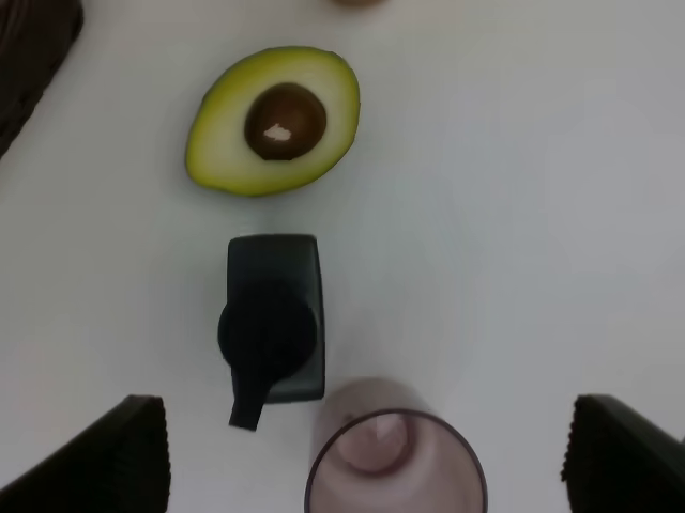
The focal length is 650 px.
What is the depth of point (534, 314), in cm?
34.5
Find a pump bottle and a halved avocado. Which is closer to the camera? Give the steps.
Pump bottle: at (273, 322), depth ~ 20.0 cm
Halved avocado: at (273, 120), depth ~ 29.0 cm
Compare the depths: 20.0 < 29.0
Closer to the camera: pump bottle
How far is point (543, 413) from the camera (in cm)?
34.3
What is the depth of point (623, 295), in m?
0.348
